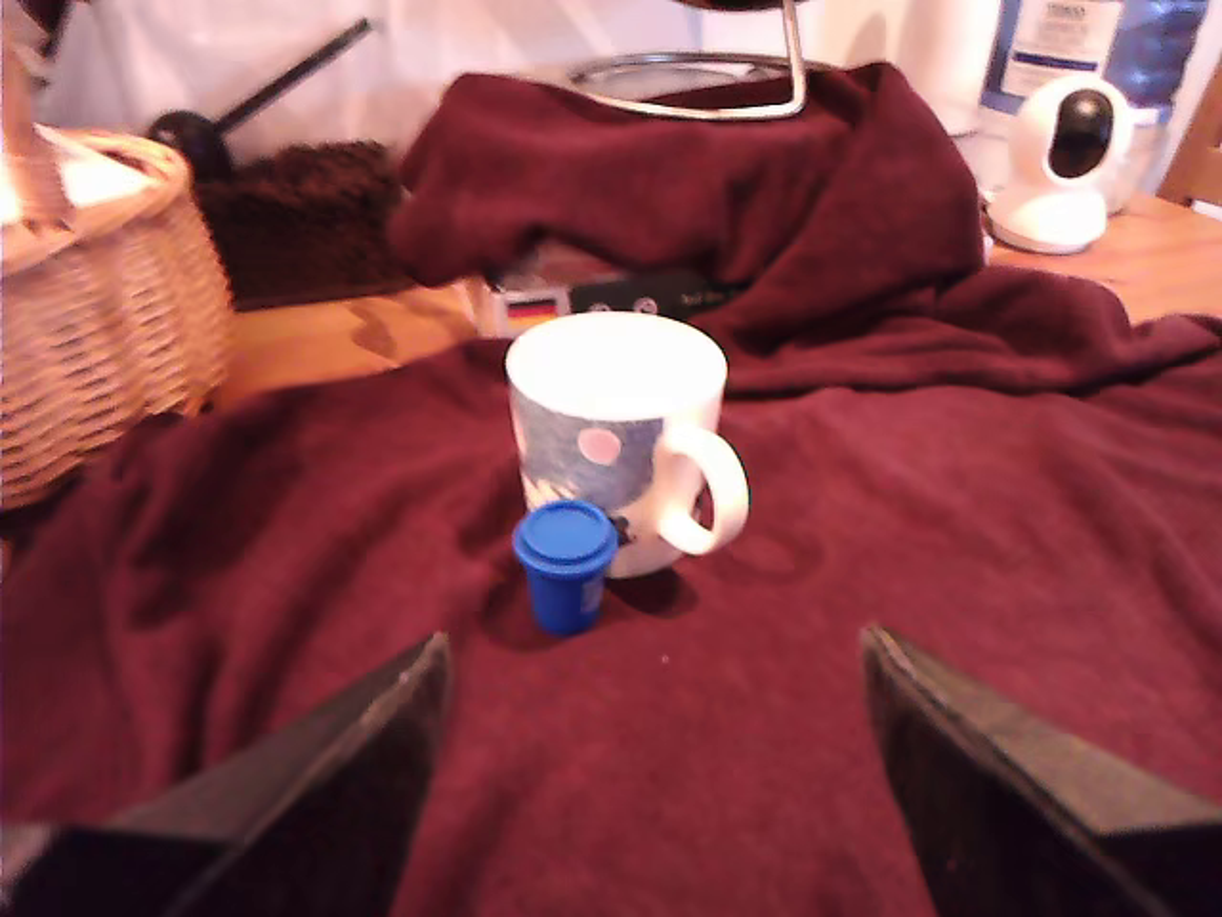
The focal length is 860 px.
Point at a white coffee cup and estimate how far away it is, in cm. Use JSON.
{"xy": [613, 390], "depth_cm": 32.3}
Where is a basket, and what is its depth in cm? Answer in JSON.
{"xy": [117, 295], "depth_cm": 35.5}
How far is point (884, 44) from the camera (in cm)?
69.9
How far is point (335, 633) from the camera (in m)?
0.31
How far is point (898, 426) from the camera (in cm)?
43.4
